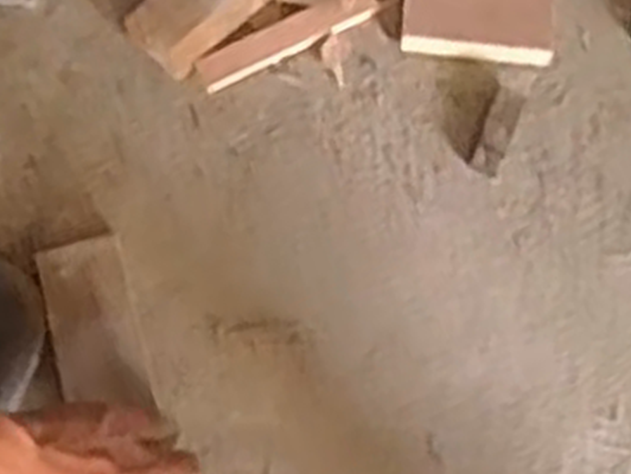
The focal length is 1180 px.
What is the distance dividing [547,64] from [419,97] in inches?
3.26

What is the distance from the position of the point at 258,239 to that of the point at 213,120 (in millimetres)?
85

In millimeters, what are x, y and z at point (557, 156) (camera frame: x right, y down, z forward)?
(150, -51, 755)

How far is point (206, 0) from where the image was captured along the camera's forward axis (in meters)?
0.725

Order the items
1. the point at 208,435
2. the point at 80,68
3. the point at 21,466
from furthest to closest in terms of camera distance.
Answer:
the point at 80,68 → the point at 208,435 → the point at 21,466

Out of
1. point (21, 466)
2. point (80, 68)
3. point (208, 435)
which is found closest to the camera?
point (21, 466)

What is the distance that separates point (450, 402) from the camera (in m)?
0.702

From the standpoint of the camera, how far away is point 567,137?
29.91 inches

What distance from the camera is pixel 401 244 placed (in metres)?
0.734

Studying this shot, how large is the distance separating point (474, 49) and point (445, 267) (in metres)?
0.146

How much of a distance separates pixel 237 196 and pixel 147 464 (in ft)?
0.708

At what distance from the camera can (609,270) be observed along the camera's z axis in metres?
0.733

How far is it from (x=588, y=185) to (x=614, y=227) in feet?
0.098

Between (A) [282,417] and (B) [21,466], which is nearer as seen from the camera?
(B) [21,466]

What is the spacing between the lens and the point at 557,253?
736 mm

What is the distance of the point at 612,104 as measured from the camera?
77.1cm

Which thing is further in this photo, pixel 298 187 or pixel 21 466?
pixel 298 187

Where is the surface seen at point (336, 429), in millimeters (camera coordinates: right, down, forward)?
(11, 111, 689)

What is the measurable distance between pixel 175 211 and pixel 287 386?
129mm

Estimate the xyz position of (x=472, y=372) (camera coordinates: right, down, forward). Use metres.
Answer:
(0.091, 0.079, 0.708)

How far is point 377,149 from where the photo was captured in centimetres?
75.2

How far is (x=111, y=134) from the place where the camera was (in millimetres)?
745

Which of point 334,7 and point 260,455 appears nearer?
point 260,455
